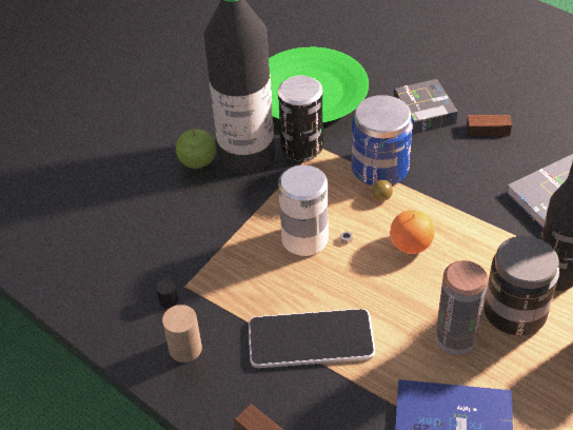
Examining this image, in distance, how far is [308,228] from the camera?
1298 mm

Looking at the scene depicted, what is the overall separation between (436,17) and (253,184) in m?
0.516

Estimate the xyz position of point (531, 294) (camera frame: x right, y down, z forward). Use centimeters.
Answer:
(29.9, 9.7, 117.2)

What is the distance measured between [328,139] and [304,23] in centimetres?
30.6

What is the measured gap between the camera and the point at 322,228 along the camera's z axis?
1.316 meters

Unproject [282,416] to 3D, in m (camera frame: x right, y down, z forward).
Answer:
(-0.005, 0.248, 1.177)

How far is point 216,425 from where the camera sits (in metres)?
1.172

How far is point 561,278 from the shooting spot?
1269 mm

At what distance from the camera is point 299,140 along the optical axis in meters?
1.438

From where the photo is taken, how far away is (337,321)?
4.128ft

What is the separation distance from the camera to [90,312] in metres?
1.295

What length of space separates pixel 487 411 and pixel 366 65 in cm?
68.5

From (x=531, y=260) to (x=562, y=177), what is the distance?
27.2 cm

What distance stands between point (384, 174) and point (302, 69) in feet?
1.009

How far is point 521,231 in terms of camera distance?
136.4 centimetres

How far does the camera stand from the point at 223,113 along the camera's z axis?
4.529 ft

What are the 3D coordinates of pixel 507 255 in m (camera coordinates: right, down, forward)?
(0.274, 0.050, 1.189)
